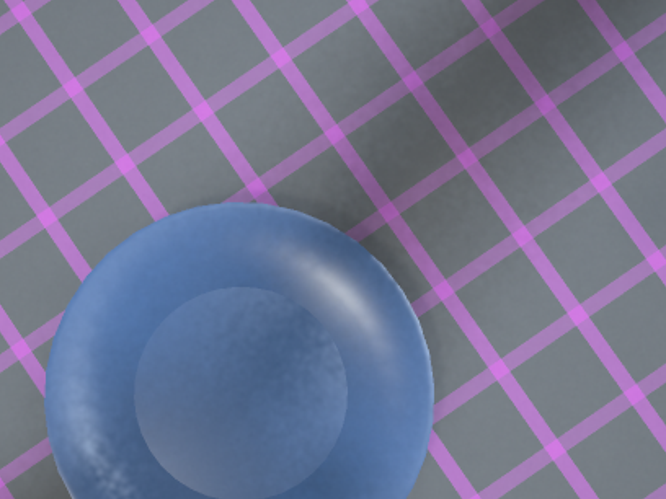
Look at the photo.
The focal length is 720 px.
Does the plate seen at [239, 398] fall at a range of less than 20 centimeters from the camera?
no
Does the point at [665, 473] fall at a range of less than 50 centimeters from the camera?
yes
Does the point at [325, 61] fall at a range of less than 56 centimeters from the camera?
yes
Does the point at [573, 48] fall at a range of less than 20 centimeters from the camera?
no
